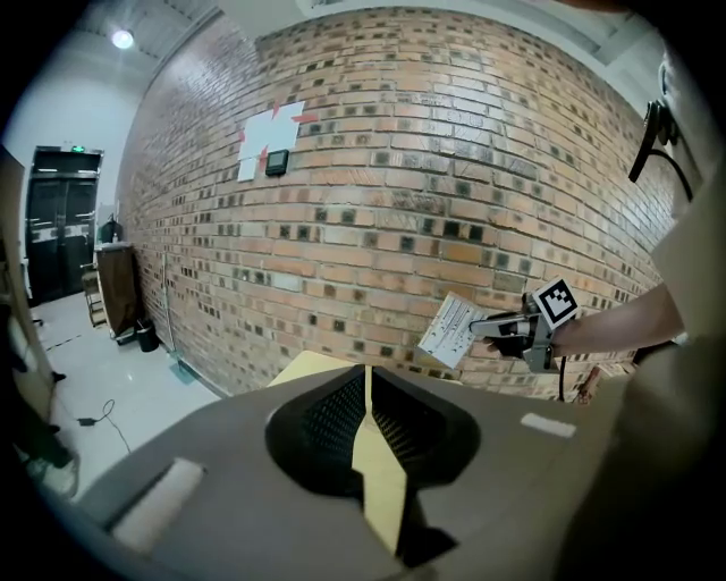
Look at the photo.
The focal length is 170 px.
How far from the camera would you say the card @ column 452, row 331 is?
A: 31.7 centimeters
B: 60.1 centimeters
A
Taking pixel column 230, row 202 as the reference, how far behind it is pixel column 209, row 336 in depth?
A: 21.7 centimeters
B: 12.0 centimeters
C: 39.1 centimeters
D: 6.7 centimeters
A
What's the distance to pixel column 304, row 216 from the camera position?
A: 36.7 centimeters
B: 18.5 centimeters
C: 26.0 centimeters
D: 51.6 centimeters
D
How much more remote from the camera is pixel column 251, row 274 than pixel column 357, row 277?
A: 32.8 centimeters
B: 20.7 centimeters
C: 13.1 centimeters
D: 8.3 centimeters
D
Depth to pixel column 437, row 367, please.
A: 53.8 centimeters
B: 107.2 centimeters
A
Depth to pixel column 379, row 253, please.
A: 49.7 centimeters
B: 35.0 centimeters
A
